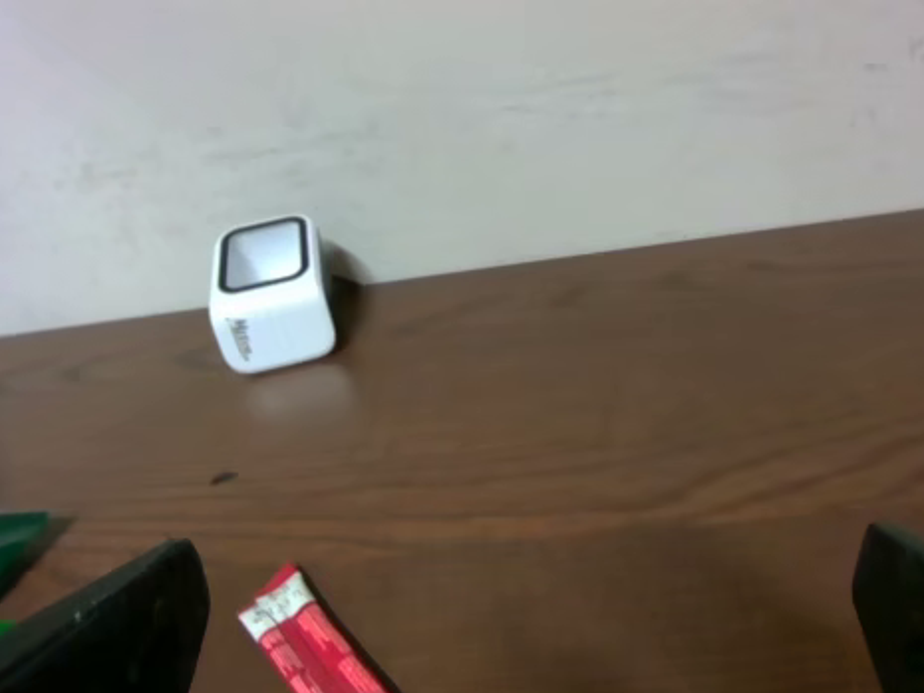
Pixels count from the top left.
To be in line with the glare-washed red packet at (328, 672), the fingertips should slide 0.08 metres to the left.
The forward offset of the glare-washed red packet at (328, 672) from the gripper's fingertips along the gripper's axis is 0.11 metres.
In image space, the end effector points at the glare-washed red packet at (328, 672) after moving down.
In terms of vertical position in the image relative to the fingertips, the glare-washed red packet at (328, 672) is further down.
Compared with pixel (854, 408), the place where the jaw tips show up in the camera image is lower.
